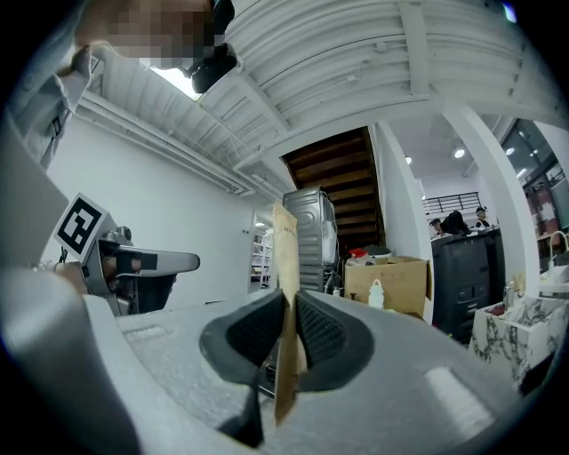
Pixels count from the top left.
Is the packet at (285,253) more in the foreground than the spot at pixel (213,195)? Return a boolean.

true

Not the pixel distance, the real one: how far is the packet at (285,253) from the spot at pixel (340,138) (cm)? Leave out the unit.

211.3

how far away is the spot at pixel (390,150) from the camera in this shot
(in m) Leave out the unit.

1.088

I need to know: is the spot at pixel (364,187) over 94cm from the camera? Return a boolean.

true

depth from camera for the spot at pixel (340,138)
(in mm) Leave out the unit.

1645

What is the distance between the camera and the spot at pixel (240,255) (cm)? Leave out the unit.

275.4

